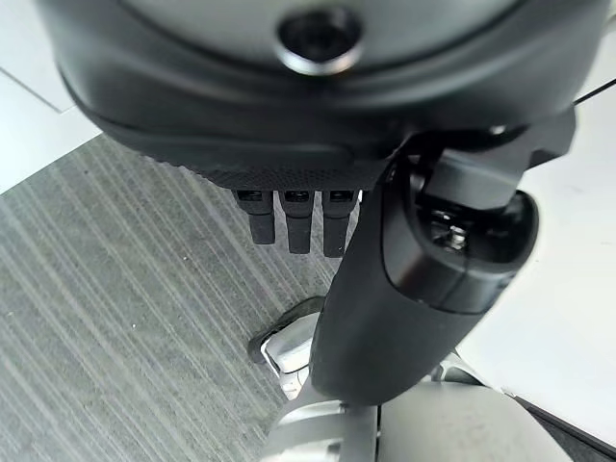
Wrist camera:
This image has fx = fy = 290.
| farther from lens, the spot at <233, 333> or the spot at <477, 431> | the spot at <233, 333> |
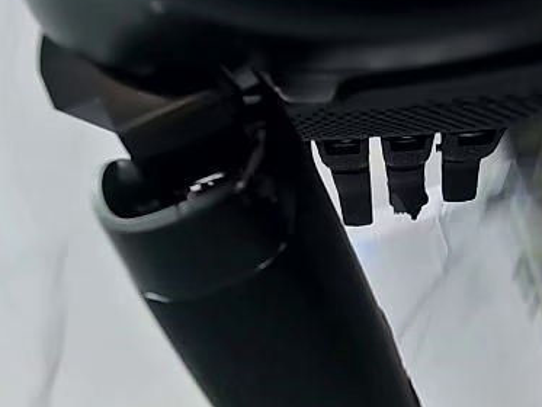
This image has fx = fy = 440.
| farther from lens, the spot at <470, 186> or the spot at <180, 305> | the spot at <470, 186> |
